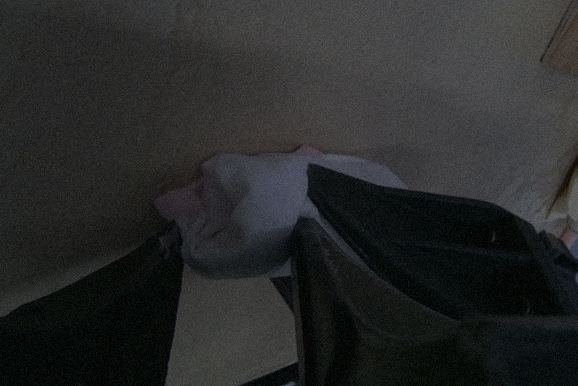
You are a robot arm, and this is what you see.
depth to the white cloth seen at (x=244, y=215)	13.7 centimetres
